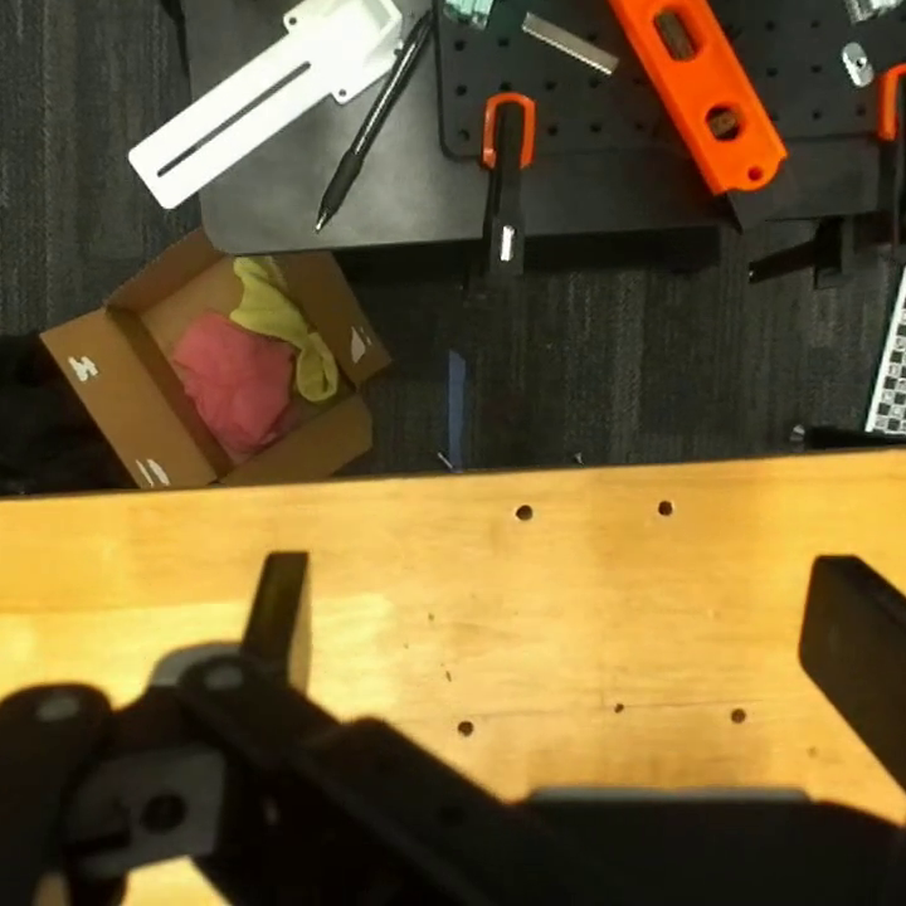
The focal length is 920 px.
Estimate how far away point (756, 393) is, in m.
1.485
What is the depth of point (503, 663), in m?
0.540
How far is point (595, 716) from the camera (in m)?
0.541
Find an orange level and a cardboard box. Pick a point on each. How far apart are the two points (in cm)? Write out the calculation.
Orange level: pixel (726, 130), depth ≈ 52.8 cm
Cardboard box: pixel (111, 347), depth ≈ 125.9 cm
Gap across the image ≈ 57.1 cm
Depth gap = 125.9 − 52.8 = 73.1 cm
Distance = √(gap across the image² + depth gap²) = √(57.1² + 73.1²) = 92.8 cm
